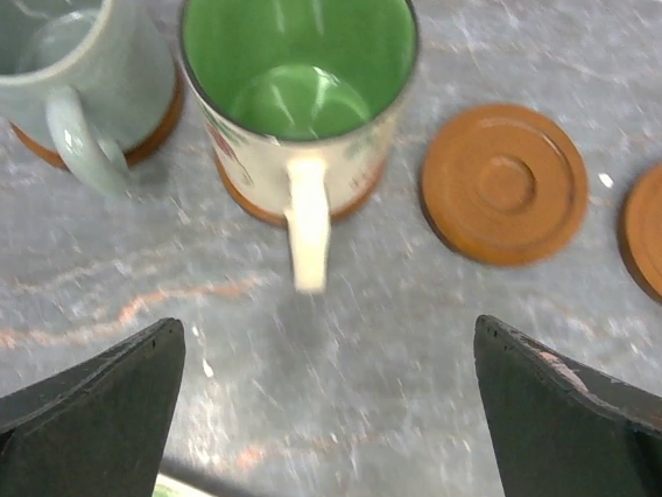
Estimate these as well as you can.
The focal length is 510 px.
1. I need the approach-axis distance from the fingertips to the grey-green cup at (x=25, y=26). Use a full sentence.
Projected onto the approach axis, the distance from the fingertips to the grey-green cup at (x=25, y=26) comes to 7.9 inches.
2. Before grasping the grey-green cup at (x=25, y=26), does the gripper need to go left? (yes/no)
Yes.
